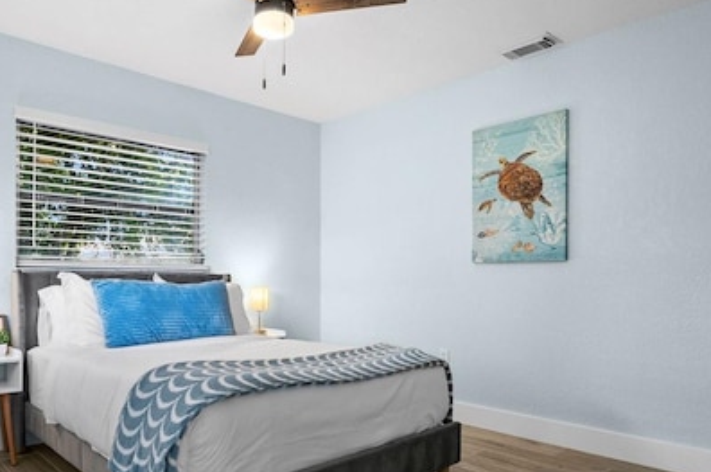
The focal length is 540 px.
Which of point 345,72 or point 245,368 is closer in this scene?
point 245,368

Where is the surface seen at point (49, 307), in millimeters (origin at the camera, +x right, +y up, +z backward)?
(-1889, -440, -3082)

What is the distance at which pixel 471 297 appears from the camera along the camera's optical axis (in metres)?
4.26

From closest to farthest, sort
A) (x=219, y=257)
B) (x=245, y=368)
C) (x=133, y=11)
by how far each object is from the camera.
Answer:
(x=245, y=368)
(x=133, y=11)
(x=219, y=257)

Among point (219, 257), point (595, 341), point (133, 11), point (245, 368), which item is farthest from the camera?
point (219, 257)

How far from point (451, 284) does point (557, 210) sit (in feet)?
3.15

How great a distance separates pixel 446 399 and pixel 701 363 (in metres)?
1.52

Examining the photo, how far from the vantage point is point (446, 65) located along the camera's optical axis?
415 centimetres

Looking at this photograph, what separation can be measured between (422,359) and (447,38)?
2.12 m

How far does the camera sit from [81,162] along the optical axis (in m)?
3.64

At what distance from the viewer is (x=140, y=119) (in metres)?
3.98

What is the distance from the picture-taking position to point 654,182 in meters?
3.51

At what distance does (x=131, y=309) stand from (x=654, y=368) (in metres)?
3.13

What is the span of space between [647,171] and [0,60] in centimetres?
404

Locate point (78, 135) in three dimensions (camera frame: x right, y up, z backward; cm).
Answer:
(-196, 71, -364)

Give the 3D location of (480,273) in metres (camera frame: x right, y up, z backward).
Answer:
(0.91, -0.30, -4.22)

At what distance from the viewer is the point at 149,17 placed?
10.4ft

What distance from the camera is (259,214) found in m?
4.82

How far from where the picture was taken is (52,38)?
132 inches

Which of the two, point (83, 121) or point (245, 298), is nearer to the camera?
point (83, 121)

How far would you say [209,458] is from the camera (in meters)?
1.70

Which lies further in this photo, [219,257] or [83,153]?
[219,257]

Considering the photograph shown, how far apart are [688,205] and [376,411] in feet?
7.41
